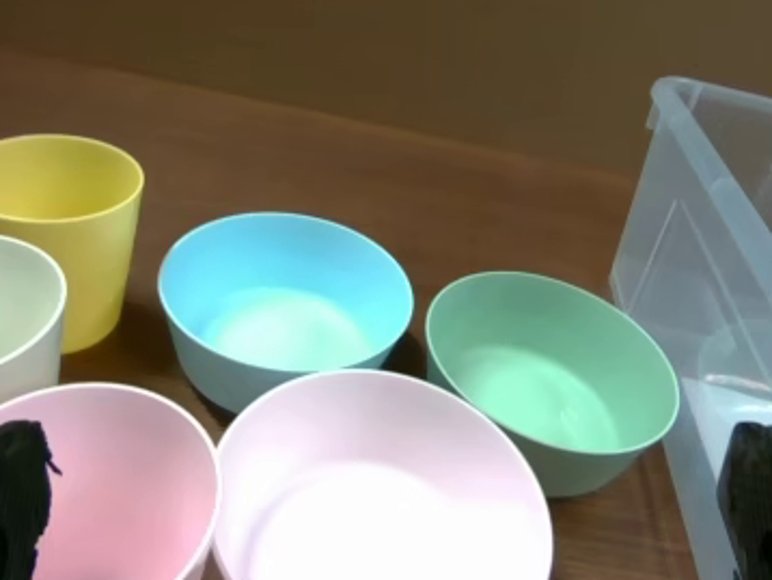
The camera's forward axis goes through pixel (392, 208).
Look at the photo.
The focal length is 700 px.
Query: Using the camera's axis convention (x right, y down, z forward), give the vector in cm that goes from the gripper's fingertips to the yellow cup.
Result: (-16.4, -4.4, 23.9)
